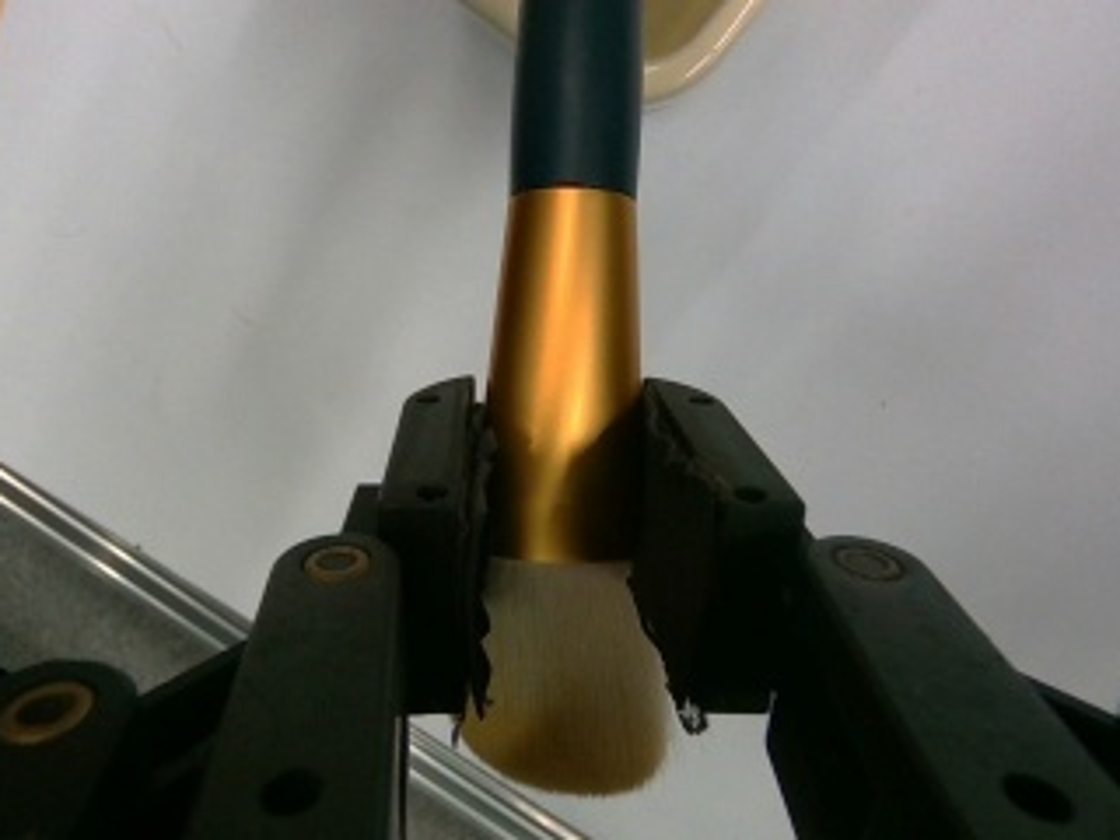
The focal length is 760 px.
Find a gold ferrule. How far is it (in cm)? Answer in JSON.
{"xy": [565, 341], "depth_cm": 9.8}
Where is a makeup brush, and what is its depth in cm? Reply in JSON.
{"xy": [572, 726], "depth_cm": 9.3}
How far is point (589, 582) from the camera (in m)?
0.095
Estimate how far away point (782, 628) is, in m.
0.076
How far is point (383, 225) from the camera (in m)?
0.262
